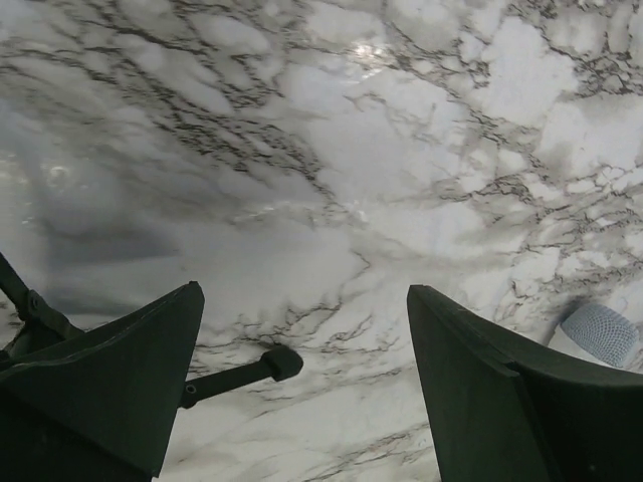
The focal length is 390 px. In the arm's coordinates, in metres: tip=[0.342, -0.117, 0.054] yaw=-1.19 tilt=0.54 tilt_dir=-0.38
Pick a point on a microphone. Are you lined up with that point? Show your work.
Microphone: at (595, 335)
Going straight down, the gripper lands at: (276, 248)
Error right in the picture: about 0.218 m
Error up in the picture: about -0.099 m
Picture right, in the arm's axes = (cos(yaw), sin(yaw)) = (cos(-1.19), sin(-1.19)) = (0.372, -0.928)
Picture up, in the arm's axes = (-sin(yaw), cos(yaw)) = (0.928, 0.372)
Move = error right * picture right + error up * picture up = 0.218 * (0.372, -0.928) + (-0.099) * (0.928, 0.372) = (-0.011, -0.239) m
New position = tip + move = (0.342, -0.117) + (-0.011, -0.239) = (0.331, -0.356) m
Length of the move = sqrt((-0.011)^2 + (-0.239)^2) = 0.239 m
Lined up (within 0.02 m)? 0.239 >= 0.02, so no
